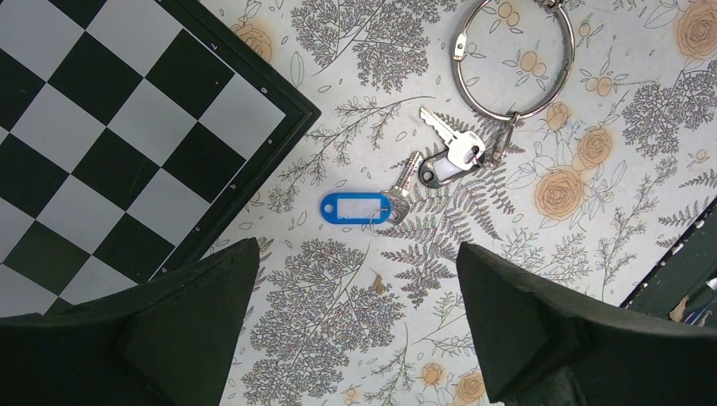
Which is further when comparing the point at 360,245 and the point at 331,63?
the point at 360,245

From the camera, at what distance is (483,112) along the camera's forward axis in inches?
9.71

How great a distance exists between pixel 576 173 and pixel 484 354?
0.205 m

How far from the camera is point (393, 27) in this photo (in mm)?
228

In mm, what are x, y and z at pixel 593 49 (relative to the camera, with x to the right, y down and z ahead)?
(160, -108, 247)

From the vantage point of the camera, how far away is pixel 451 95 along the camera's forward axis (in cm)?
24.3

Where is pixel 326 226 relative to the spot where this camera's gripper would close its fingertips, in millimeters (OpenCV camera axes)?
(-21, -5, 106)

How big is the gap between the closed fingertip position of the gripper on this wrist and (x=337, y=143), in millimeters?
112

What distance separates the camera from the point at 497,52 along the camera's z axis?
0.240 metres

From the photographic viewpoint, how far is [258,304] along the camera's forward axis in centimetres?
26.4

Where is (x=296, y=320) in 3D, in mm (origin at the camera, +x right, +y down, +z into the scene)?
(-48, 84, 270)

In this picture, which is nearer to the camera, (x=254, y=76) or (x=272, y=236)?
(x=254, y=76)

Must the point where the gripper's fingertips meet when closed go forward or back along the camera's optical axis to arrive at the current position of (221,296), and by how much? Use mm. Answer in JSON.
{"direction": "back", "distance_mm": 33}

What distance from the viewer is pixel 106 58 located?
0.196 meters

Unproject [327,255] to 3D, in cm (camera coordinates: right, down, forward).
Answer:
(-2.3, 3.4, 26.0)

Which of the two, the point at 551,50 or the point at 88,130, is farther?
the point at 551,50

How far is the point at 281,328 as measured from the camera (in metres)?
0.270

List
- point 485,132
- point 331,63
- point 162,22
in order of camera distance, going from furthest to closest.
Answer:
1. point 485,132
2. point 331,63
3. point 162,22

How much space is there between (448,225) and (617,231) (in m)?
0.140

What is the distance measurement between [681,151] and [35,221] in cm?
44.3

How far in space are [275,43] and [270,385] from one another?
0.247 m

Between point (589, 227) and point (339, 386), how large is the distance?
0.233m

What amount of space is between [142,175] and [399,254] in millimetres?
174

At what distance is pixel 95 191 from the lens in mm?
211

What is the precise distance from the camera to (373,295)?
0.273 m

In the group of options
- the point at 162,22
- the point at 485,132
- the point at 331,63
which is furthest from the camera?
the point at 485,132

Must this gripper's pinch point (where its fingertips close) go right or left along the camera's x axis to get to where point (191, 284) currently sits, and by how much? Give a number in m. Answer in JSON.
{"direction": "left", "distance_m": 0.043}
